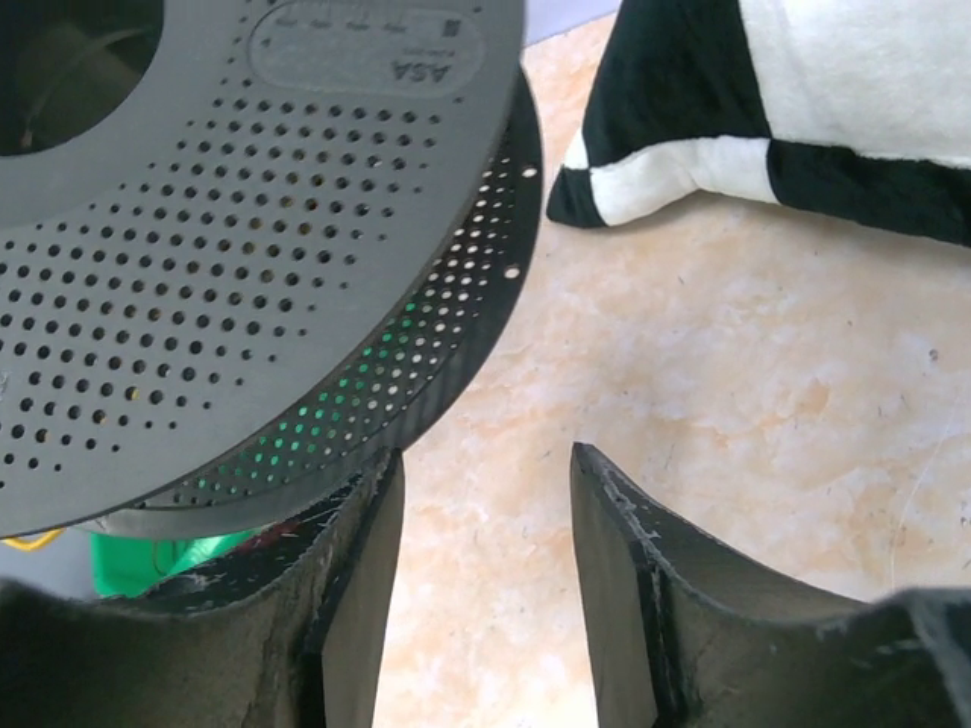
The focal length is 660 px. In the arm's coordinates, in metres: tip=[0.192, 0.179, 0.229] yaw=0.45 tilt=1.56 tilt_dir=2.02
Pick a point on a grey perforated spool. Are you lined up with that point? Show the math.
Grey perforated spool: at (131, 281)
Going straight down, the gripper lands at: (486, 458)
Gap right in the picture ~ -0.020 m
Gap up in the picture ~ 0.004 m
Picture right, in the arm's axes = (cos(yaw), sin(yaw)) = (cos(0.45), sin(0.45)) = (0.900, 0.435)
Picture up, in the arm's axes = (-sin(yaw), cos(yaw)) = (-0.435, 0.900)
Move = gap right * picture right + gap up * picture up = -0.020 * (0.900, 0.435) + 0.004 * (-0.435, 0.900) = (-0.020, -0.005) m
Target = tip + move = (0.192, 0.179) + (-0.020, -0.005) = (0.172, 0.174) m
Length of the move = sqrt((-0.020)**2 + (-0.005)**2) = 0.021 m
Lined up (within 0.02 m)? 0.021 >= 0.02, so no
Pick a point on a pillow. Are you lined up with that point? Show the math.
Pillow: at (921, 117)
Going straight down, the gripper lands at: (486, 458)
Gap right in the picture ~ 0.139 m
Gap up in the picture ~ 0.175 m
Picture right, in the arm's axes = (cos(yaw), sin(yaw)) = (cos(0.45), sin(0.45)) = (0.900, 0.435)
Picture up, in the arm's axes = (-sin(yaw), cos(yaw)) = (-0.435, 0.900)
Move = gap right * picture right + gap up * picture up = 0.139 * (0.900, 0.435) + 0.175 * (-0.435, 0.900) = (0.049, 0.218) m
Target = tip + move = (0.192, 0.179) + (0.049, 0.218) = (0.241, 0.397) m
Length of the move = sqrt(0.049**2 + 0.218**2) = 0.223 m
Lined up (within 0.02 m)? 0.223 >= 0.02, so no
